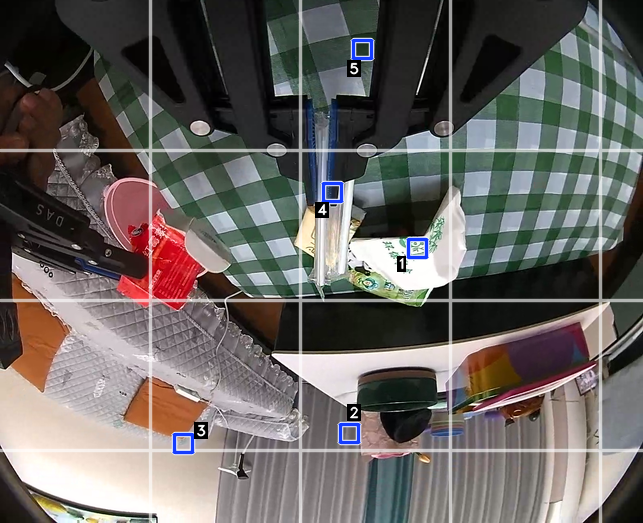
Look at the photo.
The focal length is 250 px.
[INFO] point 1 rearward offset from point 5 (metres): 0.070
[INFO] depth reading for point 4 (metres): 0.105
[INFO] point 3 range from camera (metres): 1.215
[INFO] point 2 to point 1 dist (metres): 2.093
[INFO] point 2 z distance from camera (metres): 1.698
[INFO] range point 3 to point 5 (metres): 2.110
